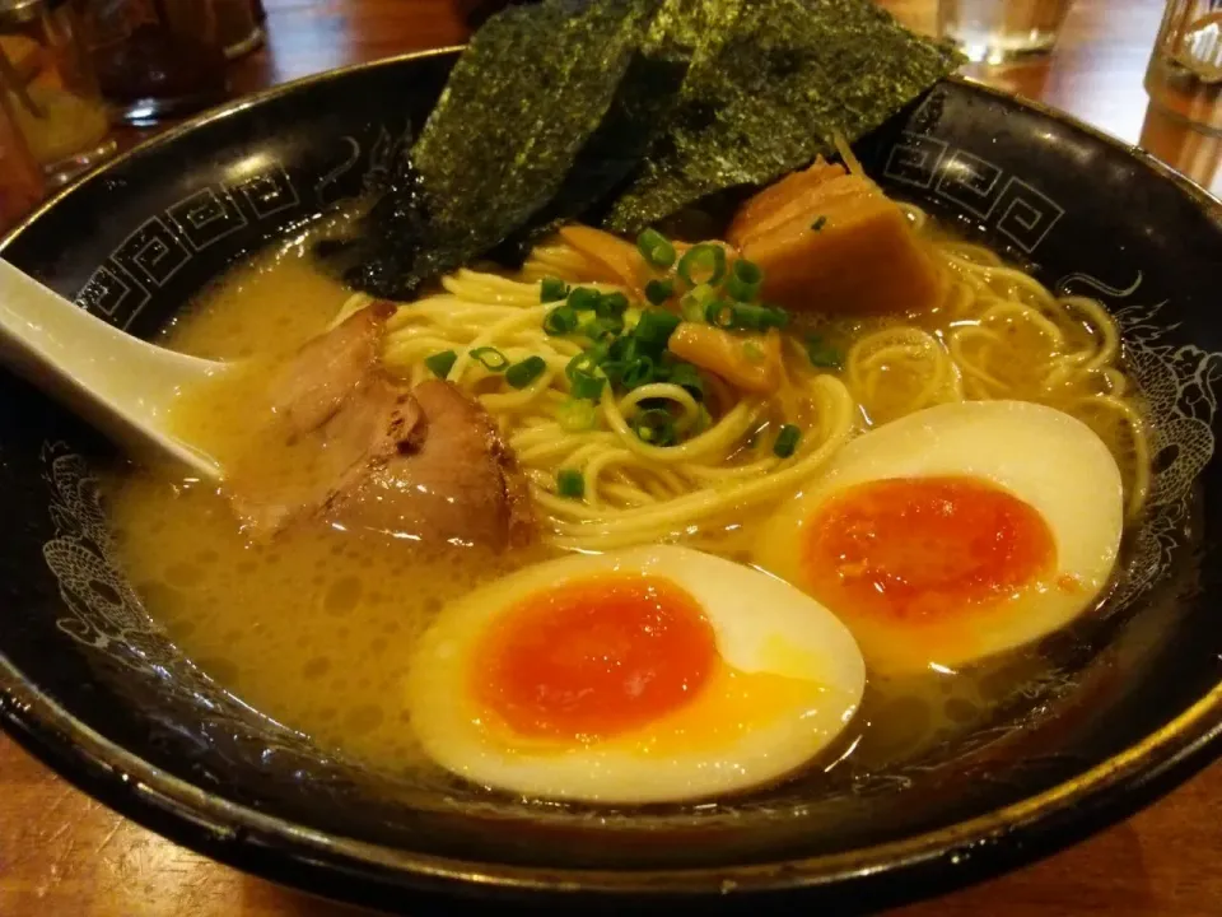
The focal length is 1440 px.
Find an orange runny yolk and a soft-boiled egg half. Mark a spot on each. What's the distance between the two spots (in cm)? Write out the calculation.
Orange runny yolk: at (593, 657), depth ≈ 17.6 cm
Soft-boiled egg half: at (633, 680), depth ≈ 17.3 cm
Gap in the image plane ≈ 0.5 cm
Depth gap = 17.6 - 17.3 = 0.3 cm
Straight-line distance = sqrt(gap in the image plane^2 + depth gap^2) = sqrt(0.5^2 + 0.3^2) = 0.6 cm
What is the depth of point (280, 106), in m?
0.258
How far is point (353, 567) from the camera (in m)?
0.203
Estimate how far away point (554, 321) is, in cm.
23.2
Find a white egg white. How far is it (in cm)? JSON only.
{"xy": [637, 757], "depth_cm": 16.6}
